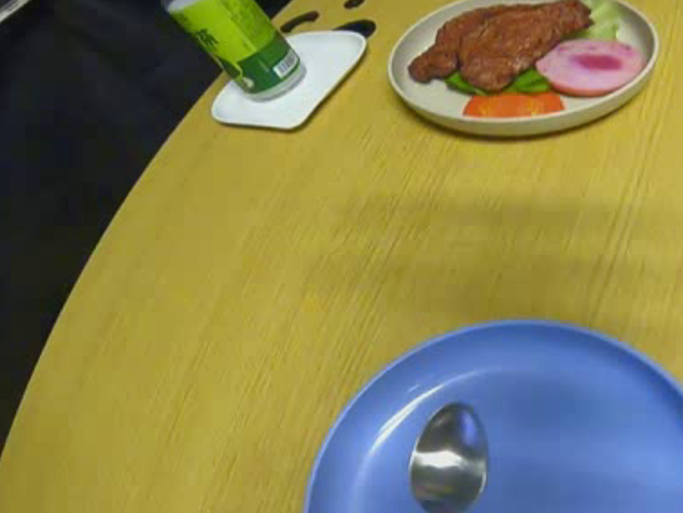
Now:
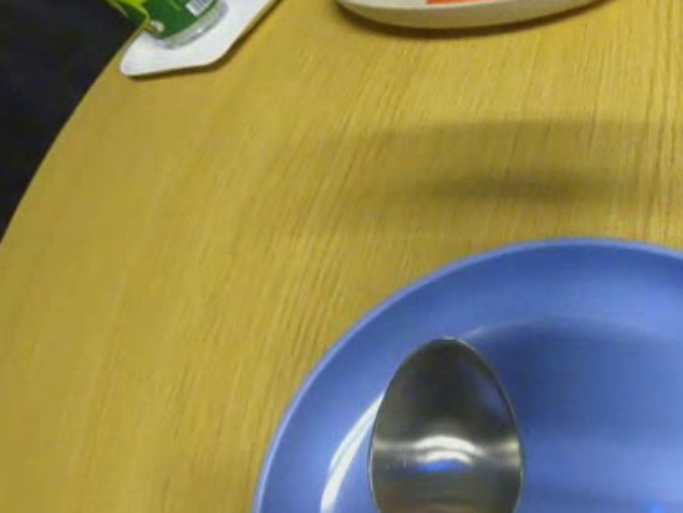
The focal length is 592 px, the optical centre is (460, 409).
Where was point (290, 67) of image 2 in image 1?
[356, 144]
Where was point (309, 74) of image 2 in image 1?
[371, 154]
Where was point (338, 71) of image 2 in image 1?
[394, 155]
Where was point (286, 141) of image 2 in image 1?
[348, 212]
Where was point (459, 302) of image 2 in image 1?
[455, 357]
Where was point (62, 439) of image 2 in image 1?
[145, 419]
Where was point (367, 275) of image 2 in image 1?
[397, 327]
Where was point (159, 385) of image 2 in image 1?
[234, 387]
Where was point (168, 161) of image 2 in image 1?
[252, 210]
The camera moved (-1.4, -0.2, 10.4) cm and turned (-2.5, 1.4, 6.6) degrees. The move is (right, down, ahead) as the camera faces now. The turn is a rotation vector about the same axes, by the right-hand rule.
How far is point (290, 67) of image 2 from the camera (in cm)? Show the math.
Match in image 1: (356, 144)
Lens distortion: too large to triangulate
Estimated depth ≈ 29.0 cm
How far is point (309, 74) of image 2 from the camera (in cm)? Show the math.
Match in image 1: (371, 154)
Lens distortion: too large to triangulate
Estimated depth ≈ 28.3 cm
